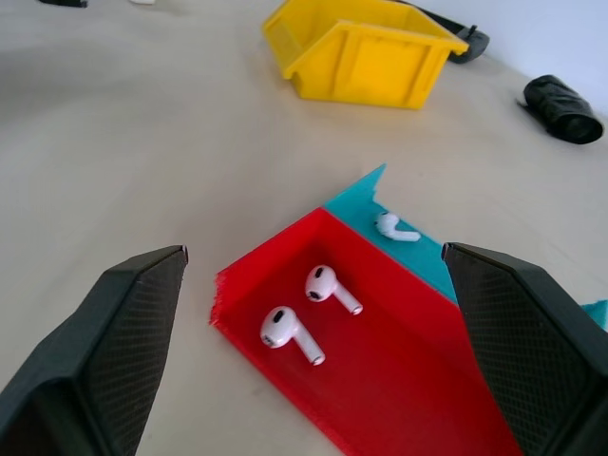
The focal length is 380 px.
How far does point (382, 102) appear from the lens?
39.5 centimetres

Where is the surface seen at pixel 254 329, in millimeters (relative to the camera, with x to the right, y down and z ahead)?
(-22, 49, 181)

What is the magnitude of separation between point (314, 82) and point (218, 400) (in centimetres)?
29.3

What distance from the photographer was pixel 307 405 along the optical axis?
0.16 meters

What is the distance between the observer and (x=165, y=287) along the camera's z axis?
0.09m

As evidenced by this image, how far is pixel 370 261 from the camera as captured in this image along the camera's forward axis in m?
0.20

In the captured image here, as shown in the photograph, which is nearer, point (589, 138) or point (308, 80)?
point (308, 80)

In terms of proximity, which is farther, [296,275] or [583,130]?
[583,130]

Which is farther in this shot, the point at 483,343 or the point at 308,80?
the point at 308,80

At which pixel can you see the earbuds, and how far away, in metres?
(321, 281), 0.190 metres

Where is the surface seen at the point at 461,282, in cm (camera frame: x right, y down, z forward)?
(4.1, 1.4, 9.4)

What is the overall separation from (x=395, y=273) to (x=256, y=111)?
20.9 centimetres

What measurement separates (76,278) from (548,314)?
0.19m

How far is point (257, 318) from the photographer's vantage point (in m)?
0.18

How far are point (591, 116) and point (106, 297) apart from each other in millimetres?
558

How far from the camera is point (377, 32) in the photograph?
32.9 cm

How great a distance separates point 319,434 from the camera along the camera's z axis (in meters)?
0.16

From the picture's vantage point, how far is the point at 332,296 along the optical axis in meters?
0.20
